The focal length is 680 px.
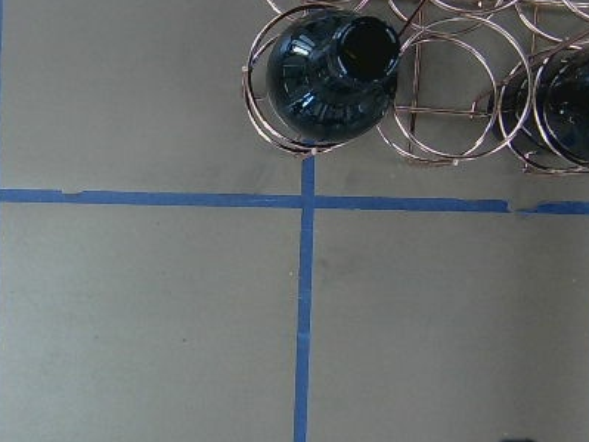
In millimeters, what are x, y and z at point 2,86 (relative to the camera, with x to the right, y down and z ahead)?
(-225, -104, 508)

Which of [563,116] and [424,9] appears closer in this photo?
[563,116]

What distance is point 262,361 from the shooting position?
533 mm

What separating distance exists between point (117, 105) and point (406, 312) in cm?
27.5

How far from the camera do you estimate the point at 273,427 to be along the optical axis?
1.759 feet

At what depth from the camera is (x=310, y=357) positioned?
0.536 metres

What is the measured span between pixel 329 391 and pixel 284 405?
0.123 ft

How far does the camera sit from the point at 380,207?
1.752ft

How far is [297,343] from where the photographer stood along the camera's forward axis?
0.534 m

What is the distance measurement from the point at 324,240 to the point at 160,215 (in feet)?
0.421

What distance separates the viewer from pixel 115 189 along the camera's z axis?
518 mm

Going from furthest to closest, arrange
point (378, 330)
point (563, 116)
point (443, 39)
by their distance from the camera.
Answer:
point (378, 330), point (443, 39), point (563, 116)

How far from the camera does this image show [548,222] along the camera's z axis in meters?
0.544

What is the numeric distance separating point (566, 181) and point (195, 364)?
319 mm

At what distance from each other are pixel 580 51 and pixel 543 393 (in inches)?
10.63

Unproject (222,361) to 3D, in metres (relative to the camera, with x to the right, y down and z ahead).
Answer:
(-0.056, 0.109, 0.531)

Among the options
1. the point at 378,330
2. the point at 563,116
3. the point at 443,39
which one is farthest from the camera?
the point at 378,330

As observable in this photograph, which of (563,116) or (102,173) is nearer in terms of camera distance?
(563,116)

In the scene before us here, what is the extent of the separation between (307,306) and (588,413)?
0.234m

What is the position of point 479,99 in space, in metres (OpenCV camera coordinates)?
(0.140, -0.093, 0.532)

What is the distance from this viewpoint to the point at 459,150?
53.6 centimetres

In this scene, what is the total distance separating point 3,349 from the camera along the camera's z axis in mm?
518
